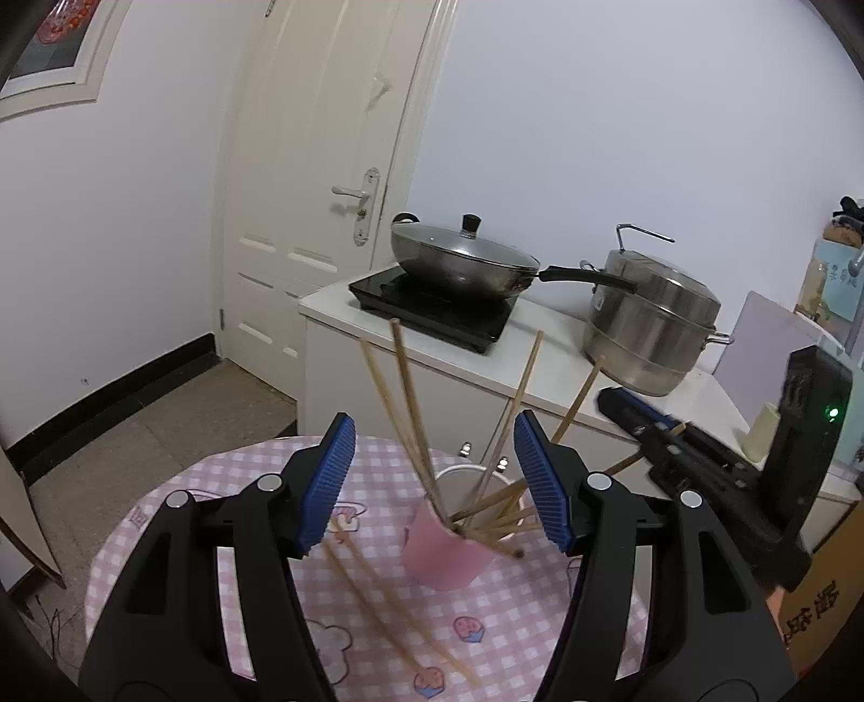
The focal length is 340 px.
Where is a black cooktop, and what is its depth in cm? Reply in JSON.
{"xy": [388, 293], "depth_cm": 59.7}
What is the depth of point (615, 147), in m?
0.685
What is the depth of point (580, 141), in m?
0.714
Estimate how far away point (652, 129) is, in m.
0.625
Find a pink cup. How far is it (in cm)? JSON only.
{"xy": [439, 559], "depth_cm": 22.0}
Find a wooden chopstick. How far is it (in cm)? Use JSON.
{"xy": [367, 608], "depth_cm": 21.2}
